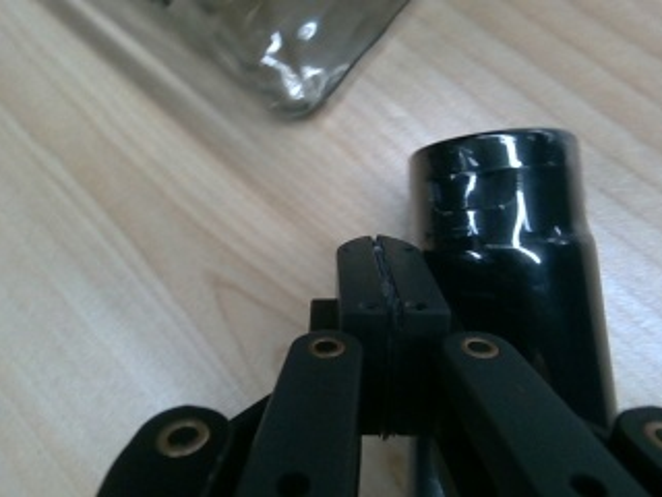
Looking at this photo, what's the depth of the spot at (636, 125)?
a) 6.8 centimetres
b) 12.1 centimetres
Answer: b) 12.1 centimetres
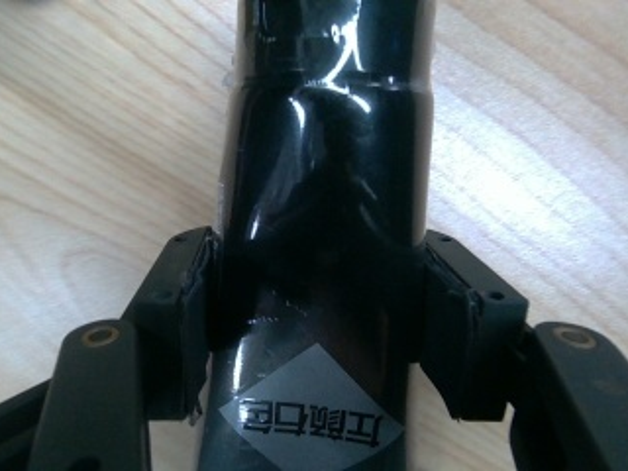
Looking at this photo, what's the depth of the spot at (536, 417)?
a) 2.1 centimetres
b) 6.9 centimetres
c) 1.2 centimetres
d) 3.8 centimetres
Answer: b) 6.9 centimetres
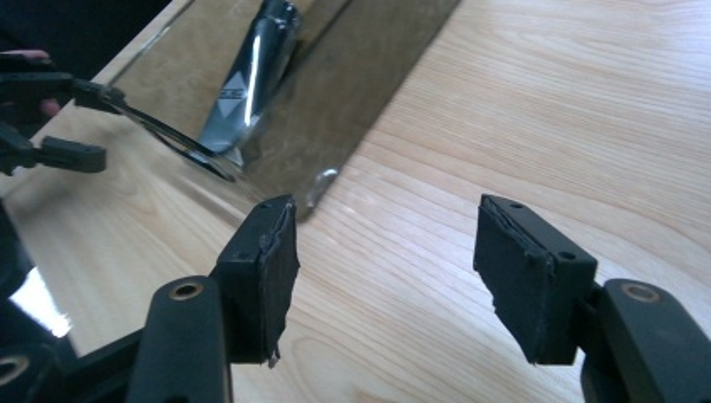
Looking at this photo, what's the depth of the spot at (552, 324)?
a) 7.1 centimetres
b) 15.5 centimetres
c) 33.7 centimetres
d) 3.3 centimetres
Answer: a) 7.1 centimetres
